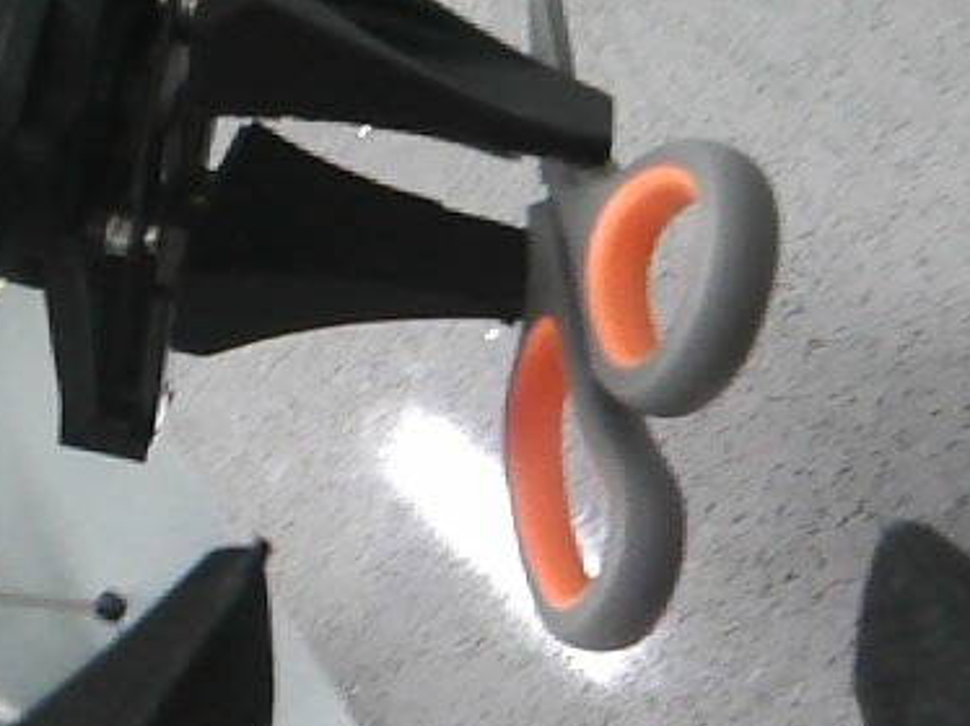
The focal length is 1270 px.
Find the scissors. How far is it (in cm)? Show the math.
Pixel: (595, 348)
Opposite edges: (606, 648), (662, 148)
Apparent size = √((662 - 606)² + (648 - 148)²) = 503 px
Physical size ≈ 7.1 cm
Depth = focal length · physical size / apparent size = 1270 · 7.1 / 503 = 17.9 cm
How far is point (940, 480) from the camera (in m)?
0.40
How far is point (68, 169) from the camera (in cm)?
20.4
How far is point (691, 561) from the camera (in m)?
0.45
